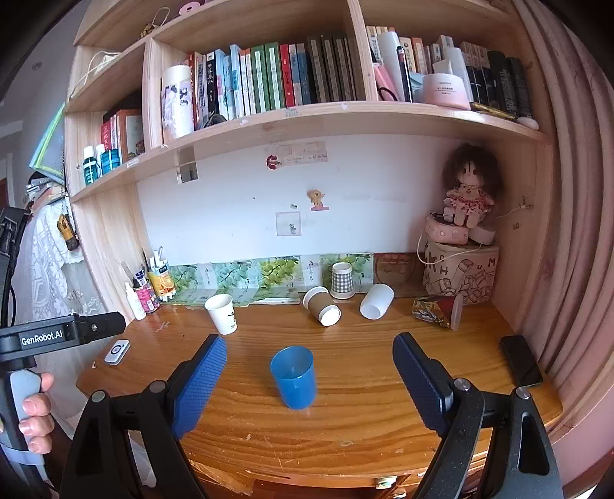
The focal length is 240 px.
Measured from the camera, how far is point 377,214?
62.1 cm

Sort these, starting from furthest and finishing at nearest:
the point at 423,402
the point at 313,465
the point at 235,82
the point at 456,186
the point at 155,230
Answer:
the point at 155,230 > the point at 456,186 > the point at 235,82 > the point at 313,465 > the point at 423,402

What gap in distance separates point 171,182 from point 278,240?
417 mm

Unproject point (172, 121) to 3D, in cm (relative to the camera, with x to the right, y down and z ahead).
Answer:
(-25.3, -27.2, 31.3)

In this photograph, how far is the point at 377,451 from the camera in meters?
0.264

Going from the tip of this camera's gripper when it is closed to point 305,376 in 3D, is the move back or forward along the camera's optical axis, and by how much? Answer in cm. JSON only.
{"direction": "forward", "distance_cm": 18.5}

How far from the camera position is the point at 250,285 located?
0.765 m

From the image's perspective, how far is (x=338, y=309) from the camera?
546 mm

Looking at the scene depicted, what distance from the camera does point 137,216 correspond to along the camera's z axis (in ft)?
2.191

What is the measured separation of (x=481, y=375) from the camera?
0.338 m

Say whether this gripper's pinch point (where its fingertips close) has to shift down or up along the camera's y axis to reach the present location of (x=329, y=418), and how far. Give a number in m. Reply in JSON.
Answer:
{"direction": "down", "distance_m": 0.204}

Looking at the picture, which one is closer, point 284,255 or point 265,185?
point 265,185

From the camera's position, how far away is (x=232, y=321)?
560 mm

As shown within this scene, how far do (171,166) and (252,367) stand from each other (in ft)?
1.962

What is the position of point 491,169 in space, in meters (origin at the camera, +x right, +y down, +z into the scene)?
(0.452, -0.255, 0.422)

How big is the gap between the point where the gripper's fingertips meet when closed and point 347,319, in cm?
46.1

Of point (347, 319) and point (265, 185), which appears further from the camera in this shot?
point (265, 185)

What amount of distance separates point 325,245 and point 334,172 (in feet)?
0.685

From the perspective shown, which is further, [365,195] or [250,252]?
[250,252]

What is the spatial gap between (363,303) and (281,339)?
0.697 feet

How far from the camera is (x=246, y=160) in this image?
1.947ft

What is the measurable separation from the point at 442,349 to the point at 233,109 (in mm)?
671

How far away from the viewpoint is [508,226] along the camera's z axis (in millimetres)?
427

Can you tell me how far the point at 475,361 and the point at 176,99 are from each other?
773mm

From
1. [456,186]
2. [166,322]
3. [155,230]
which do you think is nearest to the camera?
[456,186]

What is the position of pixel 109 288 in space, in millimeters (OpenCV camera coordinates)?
(-633, 56, 545)

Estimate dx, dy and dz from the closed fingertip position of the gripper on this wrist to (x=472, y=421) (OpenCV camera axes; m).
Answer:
(0.050, 0.011, -0.079)
